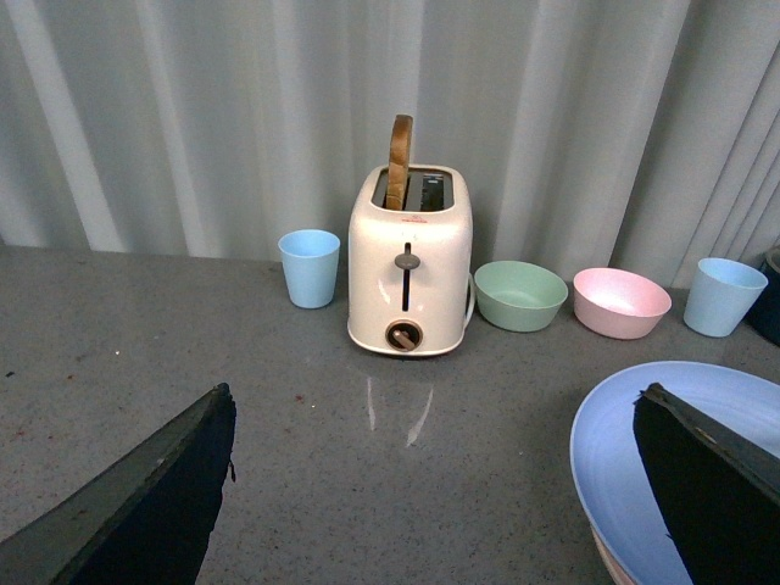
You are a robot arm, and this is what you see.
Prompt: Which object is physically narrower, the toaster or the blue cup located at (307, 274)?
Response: blue cup

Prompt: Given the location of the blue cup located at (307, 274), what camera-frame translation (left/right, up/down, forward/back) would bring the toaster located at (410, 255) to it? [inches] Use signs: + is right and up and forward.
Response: -4.9, -0.4, +6.0

